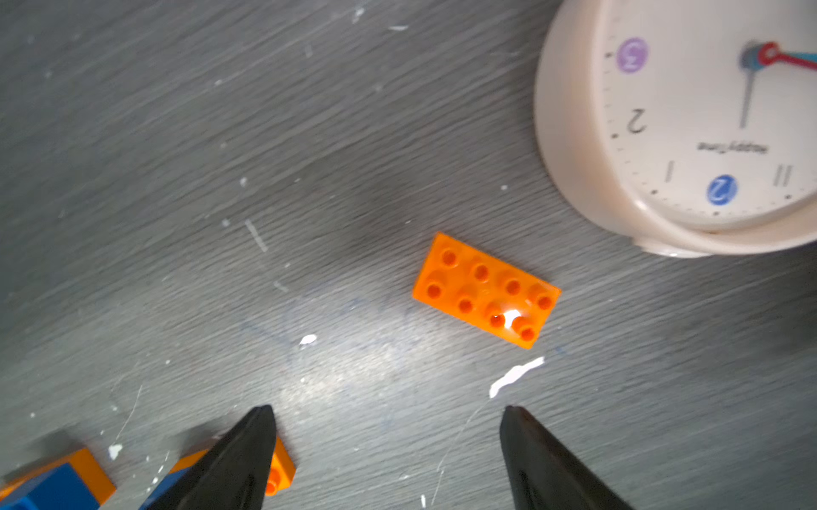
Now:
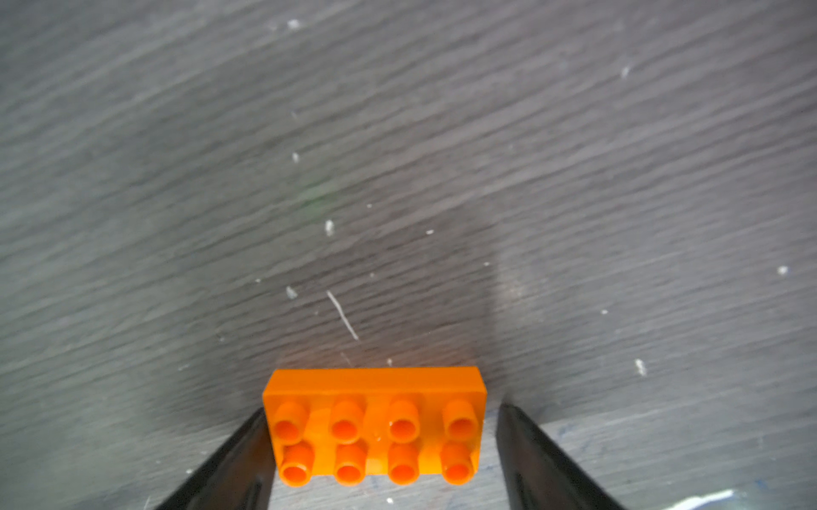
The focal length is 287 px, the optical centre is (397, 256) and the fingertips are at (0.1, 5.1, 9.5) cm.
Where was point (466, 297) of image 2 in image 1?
[325, 218]
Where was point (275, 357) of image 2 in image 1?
[219, 267]
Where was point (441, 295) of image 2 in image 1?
[310, 218]
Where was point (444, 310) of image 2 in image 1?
[314, 228]
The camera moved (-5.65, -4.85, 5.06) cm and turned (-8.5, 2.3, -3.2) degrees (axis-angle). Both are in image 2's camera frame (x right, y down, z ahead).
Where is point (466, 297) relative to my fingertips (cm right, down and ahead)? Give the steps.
In image 1: (325, 218)
Lens distortion: small
With the camera's turn undone = (325, 218) rotated by (8.5, -2.3, 3.2) degrees = (314, 168)
Shift in x = 314 - 466 = -152 px
Pixels from centre = 314 - 397 = -83 px
Depth = (focal length × move right - pixels from centre × move ahead) / shift = (287 × (-5.65) - (-83) × 5.06) / (-152) = (-1621.55 - (-419.98)) / (-152) = -1201.57 / (-152) = 7.9 cm
Right of the camera = (x - centre x) × depth / focal length = (466 - 397) × 7.9 / 287 = 1.9 cm
Down from the camera = (y - centre y) × depth / focal length = (297 - 256) × 7.9 / 287 = 1.1 cm
From the fingertips = (right, down, depth) - fingertips = (1.9, 1.1, 7.9) - (0.1, 5.1, 9.5) = (1.8, -4.0, -1.6) cm
Between the fingers? no
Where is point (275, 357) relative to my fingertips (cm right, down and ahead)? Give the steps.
In image 1: (219, 267)
Lens distortion: small
With the camera's turn undone = (219, 267) rotated by (8.5, -2.3, 3.2) degrees = (202, 213)
Shift in y = 213 - 357 = -144 px
Pixels from centre = 213 - 256 = -43 px
Depth = (focal length × move down - pixels from centre × move ahead) / shift = (287 × (-4.85) - (-43) × 5.06) / (-144) = (-1391.95 - (-217.58)) / (-144) = -1174.37 / (-144) = 8.2 cm
Right of the camera ≈ -3.5 cm
Down from the camera ≈ 2.7 cm
From the fingertips = (right, down, depth) - fingertips = (-3.5, 2.7, 8.2) - (0.1, 5.1, 9.5) = (-3.6, -2.4, -1.3) cm
Between the fingers? no
